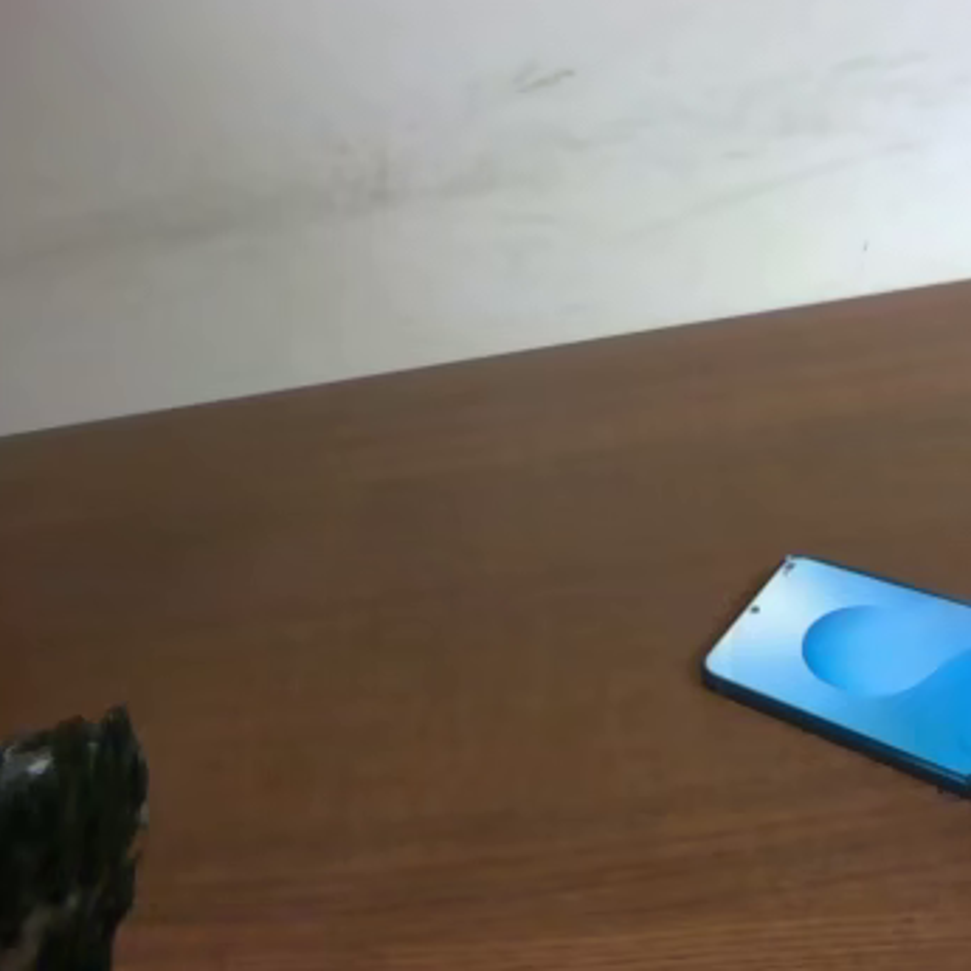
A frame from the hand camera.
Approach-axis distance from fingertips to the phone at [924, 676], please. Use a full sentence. The gripper's remaining advance to be level with the phone at [924, 676] is 17.7 cm.
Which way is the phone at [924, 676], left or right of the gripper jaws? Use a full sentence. The side of the gripper that the phone at [924, 676] is on is the right.
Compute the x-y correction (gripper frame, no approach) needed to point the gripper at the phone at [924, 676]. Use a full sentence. The sideways and vertical offset from the gripper's axis to the phone at [924, 676] is 11.8 cm to the right and 12.9 cm down.
